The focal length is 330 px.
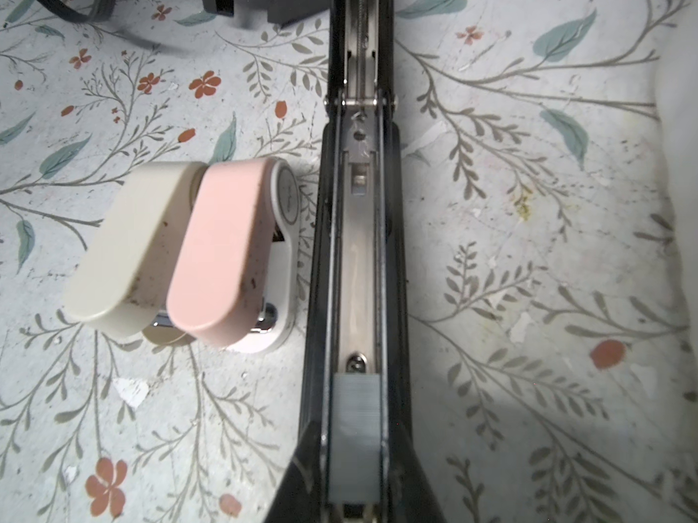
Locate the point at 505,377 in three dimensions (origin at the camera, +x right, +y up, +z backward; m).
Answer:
(0.051, -0.035, -0.109)

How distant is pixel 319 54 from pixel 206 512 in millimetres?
184

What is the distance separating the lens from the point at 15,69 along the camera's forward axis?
0.21 metres

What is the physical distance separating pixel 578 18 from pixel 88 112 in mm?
247

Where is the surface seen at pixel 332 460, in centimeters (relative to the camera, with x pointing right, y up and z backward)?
(-0.4, -4.2, -7.7)

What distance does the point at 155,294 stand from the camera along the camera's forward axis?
10.9 cm

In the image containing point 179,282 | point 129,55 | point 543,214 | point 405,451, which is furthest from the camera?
point 129,55

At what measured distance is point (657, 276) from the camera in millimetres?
108

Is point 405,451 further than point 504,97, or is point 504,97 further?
point 504,97

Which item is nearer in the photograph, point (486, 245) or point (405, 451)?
point (405, 451)

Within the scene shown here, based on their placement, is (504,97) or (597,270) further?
(504,97)

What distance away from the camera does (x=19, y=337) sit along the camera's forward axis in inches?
5.95

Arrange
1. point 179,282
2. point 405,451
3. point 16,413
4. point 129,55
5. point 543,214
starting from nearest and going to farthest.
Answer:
point 405,451
point 179,282
point 543,214
point 16,413
point 129,55

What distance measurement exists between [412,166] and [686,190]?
8.7 cm

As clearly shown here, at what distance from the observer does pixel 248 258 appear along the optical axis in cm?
10.0

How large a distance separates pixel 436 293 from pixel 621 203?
0.236 ft

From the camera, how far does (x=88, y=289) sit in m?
0.10

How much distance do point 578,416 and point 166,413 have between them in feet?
0.46

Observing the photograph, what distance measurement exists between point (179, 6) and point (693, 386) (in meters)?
0.28

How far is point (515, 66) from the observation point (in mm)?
139

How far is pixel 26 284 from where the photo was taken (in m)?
0.16

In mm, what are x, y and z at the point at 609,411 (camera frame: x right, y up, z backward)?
(78, -42, -101)

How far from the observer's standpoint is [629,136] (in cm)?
12.2
